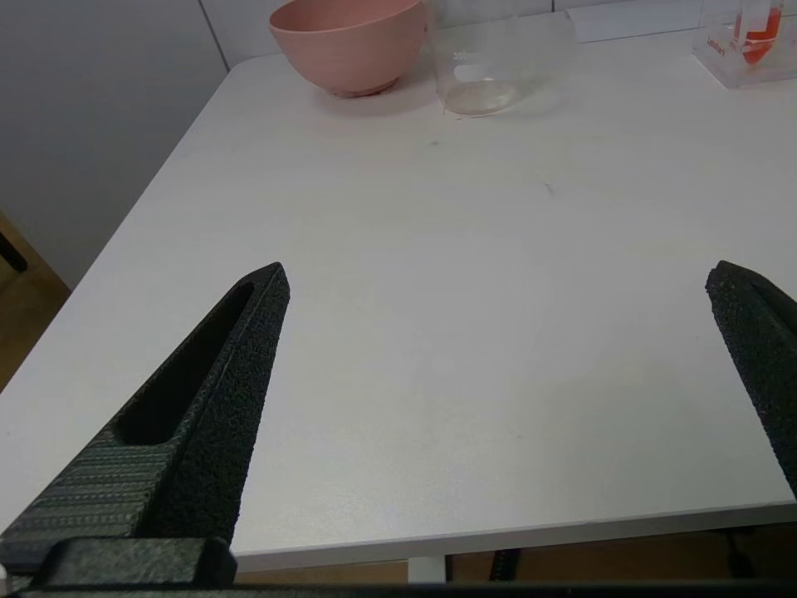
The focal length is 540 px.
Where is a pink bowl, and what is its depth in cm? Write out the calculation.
Pixel: (349, 40)
Edges: (281, 48), (419, 48)
Apparent span = 419 - 281 = 138 px
Real span ≈ 12.3 cm
Distance from the camera = focal length * real span / apparent span = 540 * 12.3 / 138 = 48.1 cm
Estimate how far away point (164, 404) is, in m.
0.080
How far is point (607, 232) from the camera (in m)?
0.323
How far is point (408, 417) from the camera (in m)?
0.251
